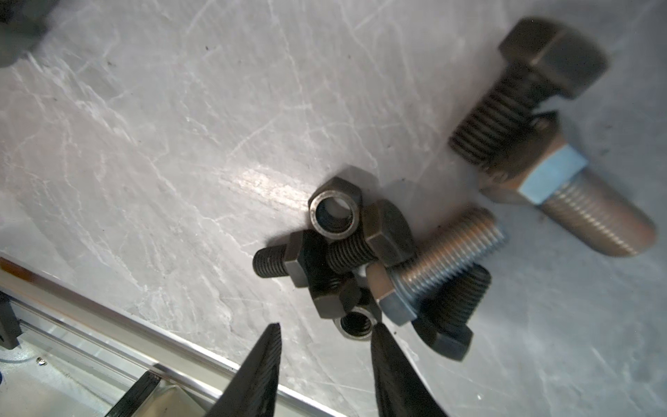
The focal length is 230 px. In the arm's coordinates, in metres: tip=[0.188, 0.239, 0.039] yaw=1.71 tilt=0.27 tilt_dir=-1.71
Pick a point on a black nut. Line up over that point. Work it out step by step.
Black nut: pixel (355, 325)
Going straight down, the gripper lands at: (328, 321)
Gap right in the image ~ 0.010 m
Gap up in the image ~ -0.012 m
Image right, in the arm's axes = (cos(yaw), sin(yaw)) = (cos(1.71), sin(1.71)) = (-0.139, 0.990)
Image up, in the arm's axes = (-sin(yaw), cos(yaw)) = (-0.990, -0.139)
Move = gap right * image right + gap up * image up = 0.010 * (-0.139, 0.990) + (-0.012) * (-0.990, -0.139) = (0.010, 0.012) m
New position = tip + move = (0.188, 0.239) + (0.010, 0.012) = (0.198, 0.251) m
Length of the move = sqrt(0.010**2 + 0.012**2) = 0.016 m
Lined up already (within 0.02 m)? 0.016 < 0.02, so yes
